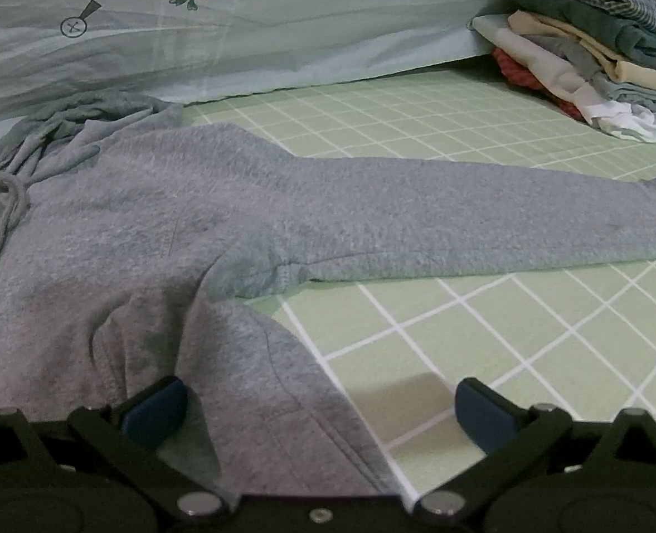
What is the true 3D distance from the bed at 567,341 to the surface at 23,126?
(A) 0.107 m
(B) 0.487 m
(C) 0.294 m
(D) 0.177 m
B
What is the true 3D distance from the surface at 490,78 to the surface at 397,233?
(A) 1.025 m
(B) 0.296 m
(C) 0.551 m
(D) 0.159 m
C
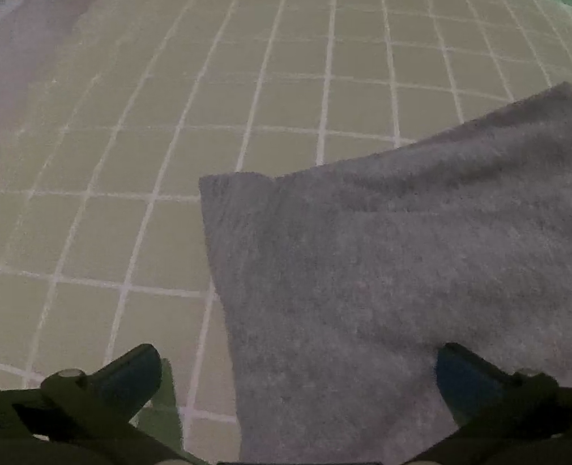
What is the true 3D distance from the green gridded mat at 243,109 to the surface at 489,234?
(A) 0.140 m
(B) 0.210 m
A
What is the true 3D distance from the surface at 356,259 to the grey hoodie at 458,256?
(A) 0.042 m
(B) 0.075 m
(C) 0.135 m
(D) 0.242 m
A
